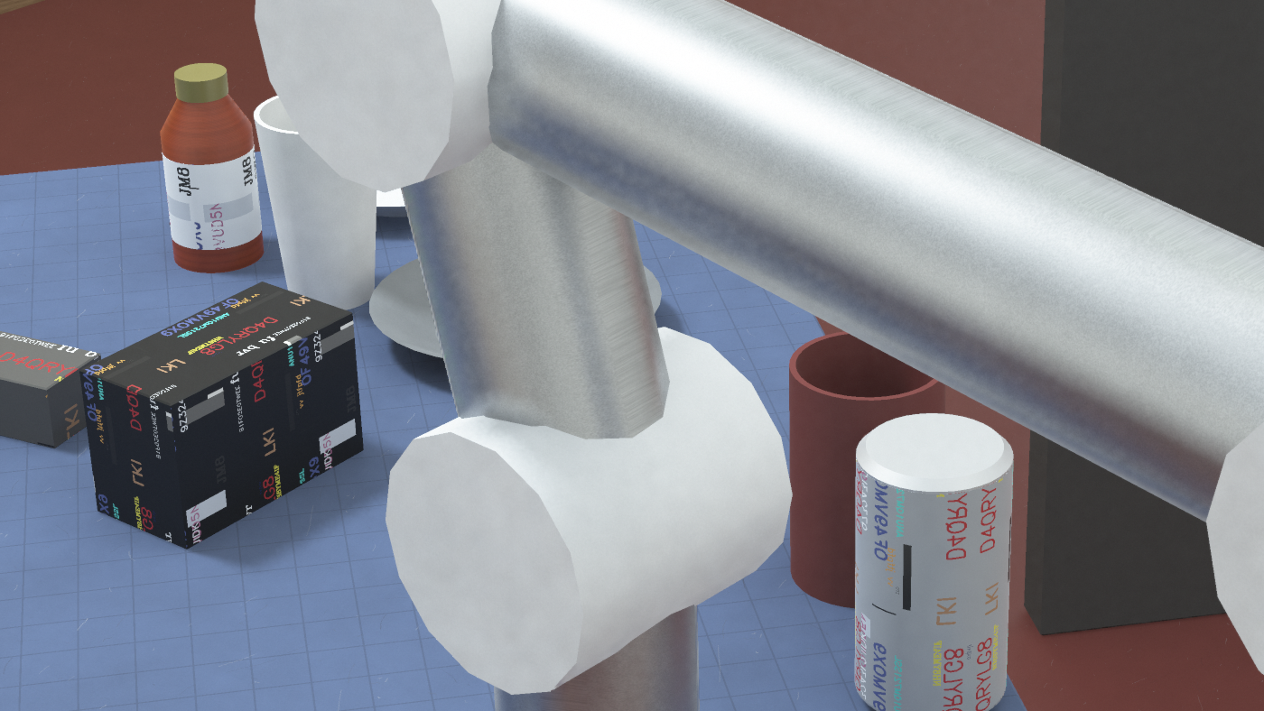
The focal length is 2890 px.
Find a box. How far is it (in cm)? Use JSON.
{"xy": [222, 412], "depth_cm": 139.0}
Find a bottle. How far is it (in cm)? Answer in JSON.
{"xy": [210, 175], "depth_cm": 165.6}
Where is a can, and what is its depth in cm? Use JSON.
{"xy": [933, 564], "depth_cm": 120.0}
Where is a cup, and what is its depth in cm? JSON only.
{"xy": [317, 216], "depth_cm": 159.9}
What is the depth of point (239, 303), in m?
1.46
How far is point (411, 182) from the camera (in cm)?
96.4
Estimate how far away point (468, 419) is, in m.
1.01
